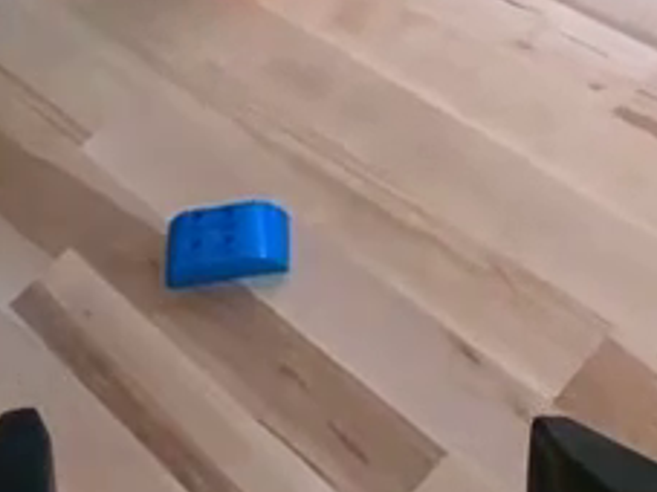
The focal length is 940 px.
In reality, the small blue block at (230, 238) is 36 mm wide.
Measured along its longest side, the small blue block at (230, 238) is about 60 mm.
